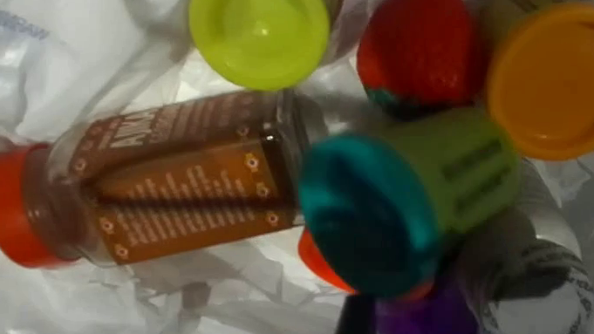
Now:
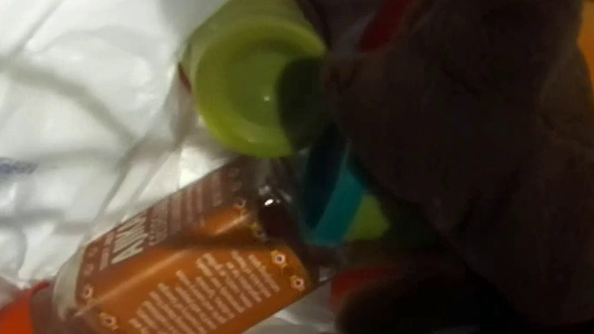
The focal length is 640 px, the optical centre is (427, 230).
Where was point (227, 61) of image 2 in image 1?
out of view
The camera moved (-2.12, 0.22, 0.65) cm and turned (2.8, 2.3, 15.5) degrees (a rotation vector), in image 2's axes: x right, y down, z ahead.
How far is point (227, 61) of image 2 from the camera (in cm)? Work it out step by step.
Match in image 1: out of view, so can't triangulate
Depth by eye: about 15.8 cm
